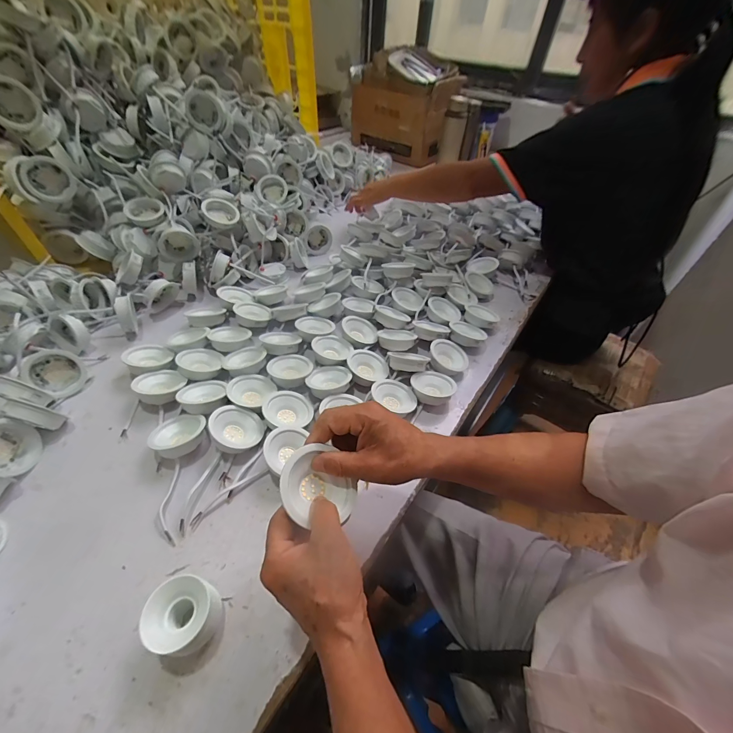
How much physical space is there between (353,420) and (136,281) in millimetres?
584

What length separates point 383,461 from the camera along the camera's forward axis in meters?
0.29

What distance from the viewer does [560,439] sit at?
357 millimetres

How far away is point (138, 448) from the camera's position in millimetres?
458

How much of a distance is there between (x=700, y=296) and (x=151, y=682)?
54.34 inches

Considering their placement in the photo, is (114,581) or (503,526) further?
(503,526)

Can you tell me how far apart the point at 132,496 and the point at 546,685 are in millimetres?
471

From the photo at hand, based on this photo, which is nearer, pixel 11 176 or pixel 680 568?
pixel 680 568

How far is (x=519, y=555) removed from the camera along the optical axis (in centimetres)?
46.1

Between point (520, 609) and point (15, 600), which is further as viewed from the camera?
point (520, 609)

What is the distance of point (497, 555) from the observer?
46.2cm

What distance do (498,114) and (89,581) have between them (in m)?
1.71

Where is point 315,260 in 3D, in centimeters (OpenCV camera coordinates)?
(-12.7, -26.5, 83.1)

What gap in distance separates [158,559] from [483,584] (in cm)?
40.3

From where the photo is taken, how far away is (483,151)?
4.503 ft

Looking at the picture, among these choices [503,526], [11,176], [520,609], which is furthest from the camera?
[11,176]

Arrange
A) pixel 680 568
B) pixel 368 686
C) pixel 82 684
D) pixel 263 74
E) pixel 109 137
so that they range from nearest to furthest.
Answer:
pixel 368 686, pixel 680 568, pixel 82 684, pixel 109 137, pixel 263 74

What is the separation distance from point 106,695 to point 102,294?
23.53 inches

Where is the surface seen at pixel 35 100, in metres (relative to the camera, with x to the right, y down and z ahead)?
(-0.581, -0.467, 0.584)

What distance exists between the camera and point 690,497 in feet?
0.81

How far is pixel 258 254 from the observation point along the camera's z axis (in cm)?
76.7

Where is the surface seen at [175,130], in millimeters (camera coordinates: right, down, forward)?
(-428, -530, 747)

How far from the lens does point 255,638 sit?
33.1 cm
